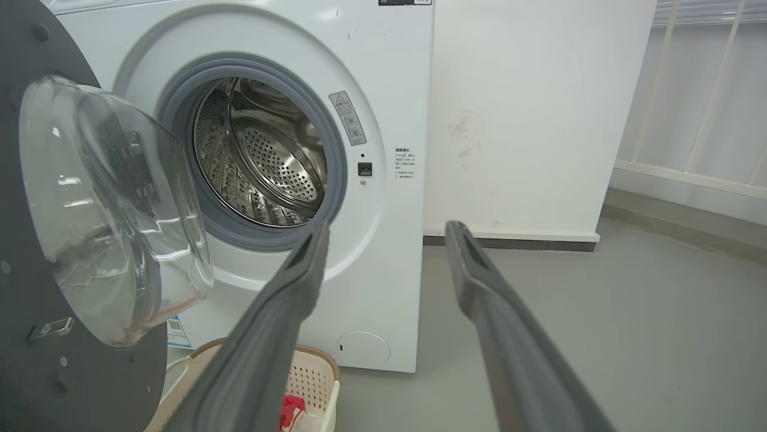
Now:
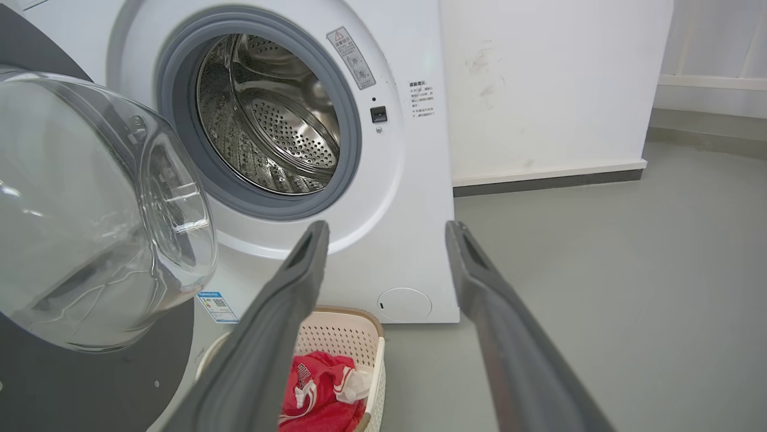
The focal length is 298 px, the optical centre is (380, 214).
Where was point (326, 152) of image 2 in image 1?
[308, 187]
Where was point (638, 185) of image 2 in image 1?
[591, 256]
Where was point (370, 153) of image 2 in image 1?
[352, 201]
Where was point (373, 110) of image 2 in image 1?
[360, 164]
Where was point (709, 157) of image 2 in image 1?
[654, 238]
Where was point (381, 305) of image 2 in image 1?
[340, 347]
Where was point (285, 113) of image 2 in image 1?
[275, 144]
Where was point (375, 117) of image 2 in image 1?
[361, 171]
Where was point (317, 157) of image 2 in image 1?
[299, 190]
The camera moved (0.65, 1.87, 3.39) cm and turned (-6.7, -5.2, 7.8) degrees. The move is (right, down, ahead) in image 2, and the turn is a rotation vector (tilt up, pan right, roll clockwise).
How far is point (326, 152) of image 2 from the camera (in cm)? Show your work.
Same point in image 1: (308, 187)
Lens distortion: small
Corrected for the turn = (308, 187) rotated by (6.7, 5.2, -7.8) degrees = (330, 160)
Shift in y = 160 - 152 = 8 px, too small to triangulate
Depth by eye ≈ 88.8 cm
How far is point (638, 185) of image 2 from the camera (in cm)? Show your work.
Same point in image 1: (591, 256)
Lens distortion: small
Corrected for the turn = (591, 256) rotated by (6.7, 5.2, -7.8) degrees = (635, 190)
Shift in y = 190 - 185 = 5 px, too small to triangulate
Depth by eye ≈ 98.5 cm
